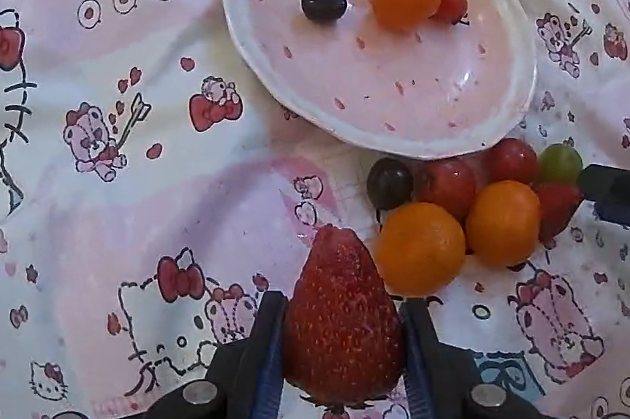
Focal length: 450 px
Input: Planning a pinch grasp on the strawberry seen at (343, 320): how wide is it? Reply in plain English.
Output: The strawberry seen at (343, 320) has a width of 2.7 centimeters.
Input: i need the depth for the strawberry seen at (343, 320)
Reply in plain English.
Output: Along the camera's viewing axis, the strawberry seen at (343, 320) is 9.9 centimeters out.
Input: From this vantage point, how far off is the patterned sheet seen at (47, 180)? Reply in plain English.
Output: The estimated depth of the patterned sheet seen at (47, 180) from the camera is 18.2 centimeters.
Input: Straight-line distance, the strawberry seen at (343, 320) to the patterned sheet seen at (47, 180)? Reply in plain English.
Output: The patterned sheet seen at (47, 180) lies at a distance from the strawberry seen at (343, 320) of about 16.8 centimeters.
